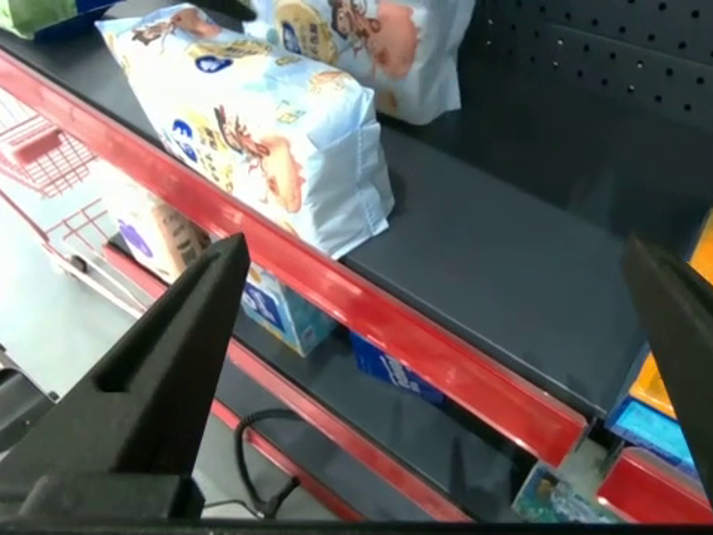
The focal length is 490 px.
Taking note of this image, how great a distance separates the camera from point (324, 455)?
3.395 ft

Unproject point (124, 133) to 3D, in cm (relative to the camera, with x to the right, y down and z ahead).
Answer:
(-20.4, -11.9, 44.7)

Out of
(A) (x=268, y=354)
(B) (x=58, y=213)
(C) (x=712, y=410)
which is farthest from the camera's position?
(B) (x=58, y=213)

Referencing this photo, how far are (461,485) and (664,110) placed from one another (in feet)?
1.596

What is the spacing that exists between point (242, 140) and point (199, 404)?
0.771 ft

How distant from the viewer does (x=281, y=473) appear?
3.610ft

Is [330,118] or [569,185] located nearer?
[330,118]

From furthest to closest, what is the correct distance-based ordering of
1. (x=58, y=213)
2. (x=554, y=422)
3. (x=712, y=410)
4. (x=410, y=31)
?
(x=58, y=213) > (x=410, y=31) > (x=554, y=422) > (x=712, y=410)

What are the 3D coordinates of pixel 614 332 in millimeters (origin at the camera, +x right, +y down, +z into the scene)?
(160, 40, 290)

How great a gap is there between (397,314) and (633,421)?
148 mm

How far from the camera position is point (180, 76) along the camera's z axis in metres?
0.322

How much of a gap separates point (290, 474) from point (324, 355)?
18.33 inches

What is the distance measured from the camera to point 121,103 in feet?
1.553

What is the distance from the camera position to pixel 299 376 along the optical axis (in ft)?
2.435

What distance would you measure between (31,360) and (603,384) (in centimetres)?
149.7

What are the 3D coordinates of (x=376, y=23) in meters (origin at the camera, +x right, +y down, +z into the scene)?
(0.015, -0.184, 0.366)

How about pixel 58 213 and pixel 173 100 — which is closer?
pixel 173 100

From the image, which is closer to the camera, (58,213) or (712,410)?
(712,410)

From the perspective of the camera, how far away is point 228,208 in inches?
15.08

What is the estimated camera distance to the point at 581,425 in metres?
0.259

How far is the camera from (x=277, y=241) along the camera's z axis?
36.0cm

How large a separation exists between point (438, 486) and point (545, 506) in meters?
0.163

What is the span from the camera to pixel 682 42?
36.6 cm
